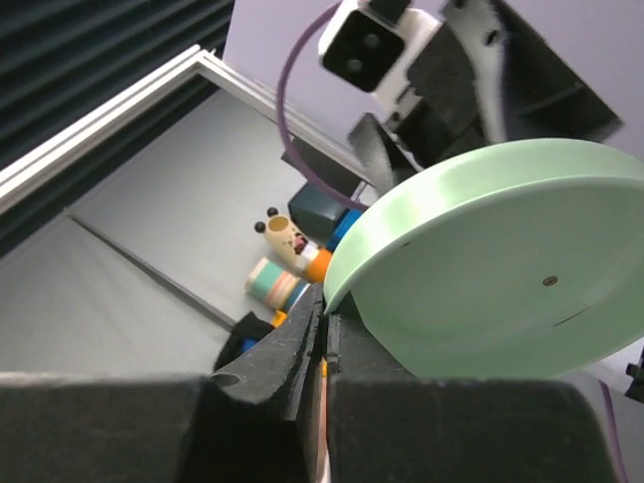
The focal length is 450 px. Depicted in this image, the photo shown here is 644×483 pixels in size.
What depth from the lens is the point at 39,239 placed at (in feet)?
9.36

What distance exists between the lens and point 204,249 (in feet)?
9.65

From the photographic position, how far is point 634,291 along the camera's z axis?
5.70 inches

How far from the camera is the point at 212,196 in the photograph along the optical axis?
3.17 metres

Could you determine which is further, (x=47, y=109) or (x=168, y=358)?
(x=168, y=358)

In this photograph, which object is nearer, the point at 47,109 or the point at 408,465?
the point at 408,465

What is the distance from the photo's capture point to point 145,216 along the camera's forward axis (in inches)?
119.10

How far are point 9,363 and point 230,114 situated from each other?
2.22 meters

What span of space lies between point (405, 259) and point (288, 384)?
0.258ft

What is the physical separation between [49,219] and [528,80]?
3313mm

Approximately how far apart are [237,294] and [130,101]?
6.874 ft

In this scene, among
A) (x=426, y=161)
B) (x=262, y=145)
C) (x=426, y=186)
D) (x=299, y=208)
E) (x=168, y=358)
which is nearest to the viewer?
(x=426, y=186)

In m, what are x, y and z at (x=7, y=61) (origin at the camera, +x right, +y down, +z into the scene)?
(-1.366, -0.785, 2.012)

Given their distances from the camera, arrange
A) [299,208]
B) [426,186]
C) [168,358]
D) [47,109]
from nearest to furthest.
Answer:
[426,186] < [47,109] < [168,358] < [299,208]

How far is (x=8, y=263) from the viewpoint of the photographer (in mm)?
2746

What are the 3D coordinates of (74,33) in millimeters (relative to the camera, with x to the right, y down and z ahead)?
(-1188, -998, 2203)

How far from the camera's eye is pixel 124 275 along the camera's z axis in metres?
2.79

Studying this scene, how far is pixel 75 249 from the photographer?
9.331ft

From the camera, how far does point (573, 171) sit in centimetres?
9.4

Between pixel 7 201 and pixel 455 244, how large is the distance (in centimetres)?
73.1

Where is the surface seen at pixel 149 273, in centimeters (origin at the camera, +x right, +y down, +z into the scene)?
(-104.7, 19.6, 280.4)

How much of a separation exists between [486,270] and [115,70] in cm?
290.0

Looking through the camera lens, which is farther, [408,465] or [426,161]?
[426,161]
